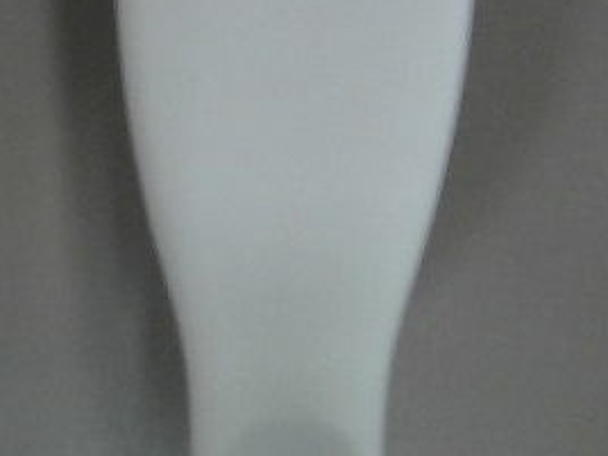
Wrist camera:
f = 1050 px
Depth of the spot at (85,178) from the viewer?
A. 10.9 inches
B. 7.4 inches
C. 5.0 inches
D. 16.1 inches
B.
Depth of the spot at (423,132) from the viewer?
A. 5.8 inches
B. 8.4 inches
A.
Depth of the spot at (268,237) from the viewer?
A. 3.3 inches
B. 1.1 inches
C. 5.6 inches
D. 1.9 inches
C.
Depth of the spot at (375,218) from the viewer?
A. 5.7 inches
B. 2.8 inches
A.
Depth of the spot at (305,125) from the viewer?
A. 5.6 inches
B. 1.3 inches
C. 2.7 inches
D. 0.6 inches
A.
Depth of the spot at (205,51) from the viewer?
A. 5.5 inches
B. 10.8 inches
A.
